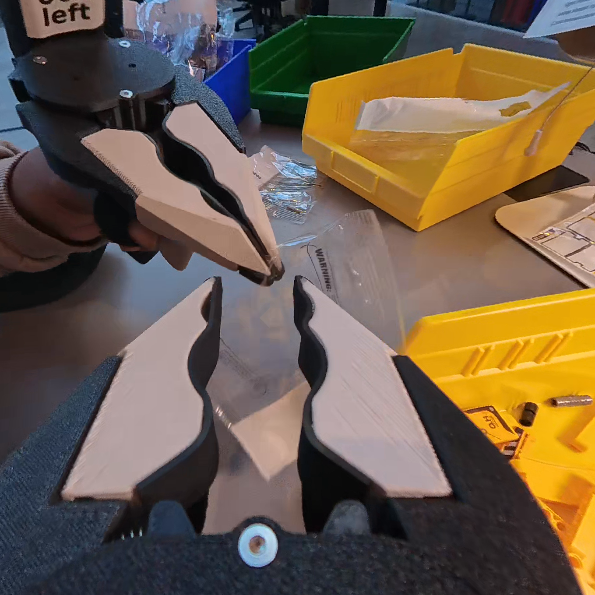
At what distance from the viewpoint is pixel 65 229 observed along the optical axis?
220mm

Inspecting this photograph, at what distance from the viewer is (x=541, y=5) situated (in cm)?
397.5

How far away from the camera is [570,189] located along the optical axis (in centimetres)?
47.9

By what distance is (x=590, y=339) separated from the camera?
0.729 feet

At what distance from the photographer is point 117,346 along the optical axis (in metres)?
0.29

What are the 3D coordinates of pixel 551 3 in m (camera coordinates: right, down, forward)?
(0.220, -0.257, 0.354)

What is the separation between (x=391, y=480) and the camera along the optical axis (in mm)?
65

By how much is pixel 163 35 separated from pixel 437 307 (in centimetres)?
58.0

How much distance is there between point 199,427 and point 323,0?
4550 mm

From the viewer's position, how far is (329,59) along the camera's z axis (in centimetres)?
77.3

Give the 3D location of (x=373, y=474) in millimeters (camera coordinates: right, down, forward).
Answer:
(14, 33, 65)

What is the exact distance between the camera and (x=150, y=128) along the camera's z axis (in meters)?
0.19

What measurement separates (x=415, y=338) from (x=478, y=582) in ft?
0.46

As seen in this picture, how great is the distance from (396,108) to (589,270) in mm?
232

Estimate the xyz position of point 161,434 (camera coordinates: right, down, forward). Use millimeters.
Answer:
(-28, 28, 68)

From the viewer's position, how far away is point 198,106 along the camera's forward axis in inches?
7.17
